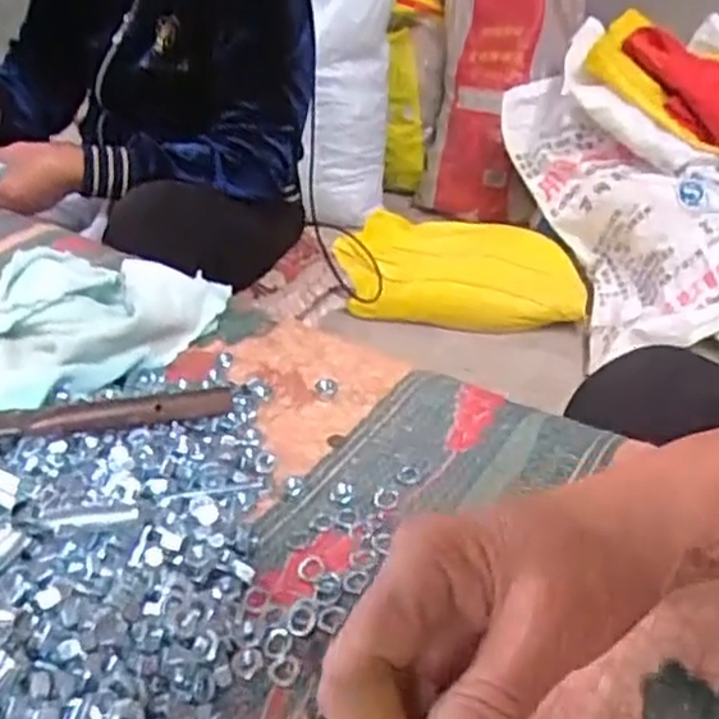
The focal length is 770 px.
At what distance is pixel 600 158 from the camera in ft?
5.21

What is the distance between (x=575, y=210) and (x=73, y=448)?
4.478 feet

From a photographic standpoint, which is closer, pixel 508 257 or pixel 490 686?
pixel 490 686

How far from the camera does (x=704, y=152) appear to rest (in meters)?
1.53

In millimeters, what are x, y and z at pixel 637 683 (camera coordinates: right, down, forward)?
(106, 124, 297)

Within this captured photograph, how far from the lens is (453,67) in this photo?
1.85 meters

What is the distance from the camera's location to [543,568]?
0.739 ft

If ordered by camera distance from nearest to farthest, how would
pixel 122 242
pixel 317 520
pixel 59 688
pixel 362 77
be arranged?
pixel 59 688 < pixel 317 520 < pixel 122 242 < pixel 362 77

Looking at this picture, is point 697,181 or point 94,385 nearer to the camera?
point 94,385

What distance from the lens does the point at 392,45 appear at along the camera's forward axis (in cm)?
189.7

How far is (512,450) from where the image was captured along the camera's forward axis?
0.42 meters

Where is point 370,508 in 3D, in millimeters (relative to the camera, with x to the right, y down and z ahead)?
(6, 77, 402)

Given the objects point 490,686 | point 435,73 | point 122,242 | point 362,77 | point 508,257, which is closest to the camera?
point 490,686

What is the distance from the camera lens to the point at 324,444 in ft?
1.47

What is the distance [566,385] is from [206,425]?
1.23 metres

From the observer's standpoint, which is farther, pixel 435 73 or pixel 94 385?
pixel 435 73

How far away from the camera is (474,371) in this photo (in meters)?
1.58

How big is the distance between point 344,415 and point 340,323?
110.1cm

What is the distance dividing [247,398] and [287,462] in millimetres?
66

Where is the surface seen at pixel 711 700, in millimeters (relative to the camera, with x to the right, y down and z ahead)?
(135, 130, 297)

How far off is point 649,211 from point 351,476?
126.0 centimetres

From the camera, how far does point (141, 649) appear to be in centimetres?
31.9

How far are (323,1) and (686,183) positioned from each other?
0.89 metres
